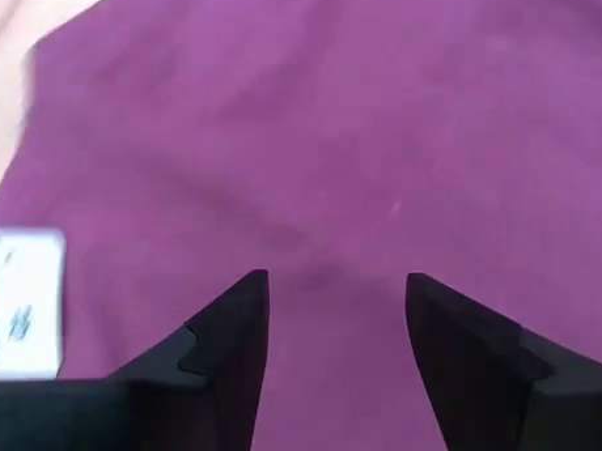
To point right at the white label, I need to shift 11.2 centimetres to the left and 2.4 centimetres down.
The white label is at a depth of 14.5 centimetres.
